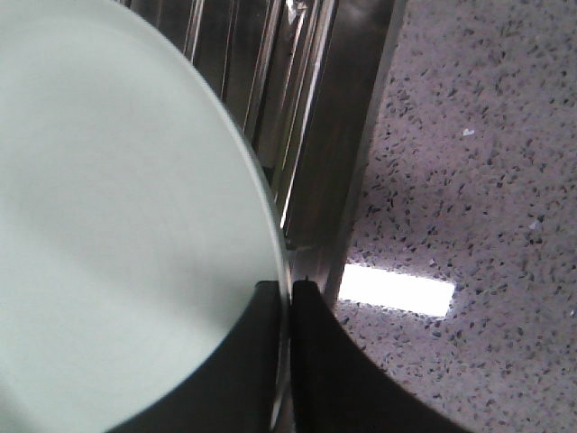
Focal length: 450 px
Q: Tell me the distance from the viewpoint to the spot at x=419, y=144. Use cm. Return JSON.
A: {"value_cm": 16.2}
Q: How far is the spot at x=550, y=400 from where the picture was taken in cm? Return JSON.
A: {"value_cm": 18.4}
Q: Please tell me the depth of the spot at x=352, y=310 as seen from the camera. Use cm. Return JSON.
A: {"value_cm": 16.8}
